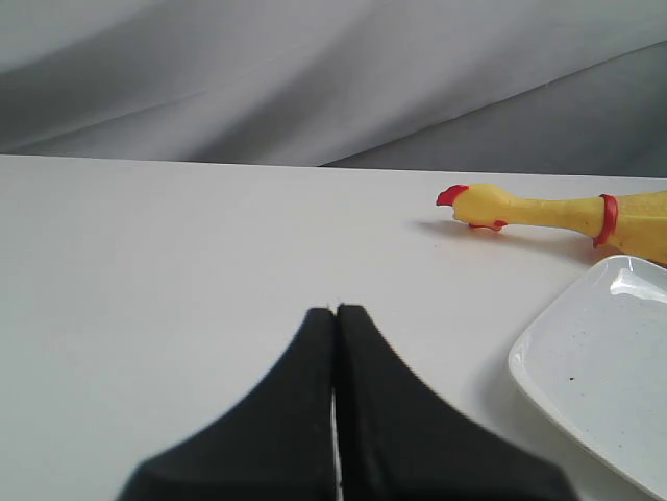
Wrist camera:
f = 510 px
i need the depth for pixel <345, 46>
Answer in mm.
about 759 millimeters
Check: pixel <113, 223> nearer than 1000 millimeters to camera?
yep
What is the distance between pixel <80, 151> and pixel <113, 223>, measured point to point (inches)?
about 10.6 inches
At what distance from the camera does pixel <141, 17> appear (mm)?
about 658 millimeters
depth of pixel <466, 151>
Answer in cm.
about 90.0 centimeters
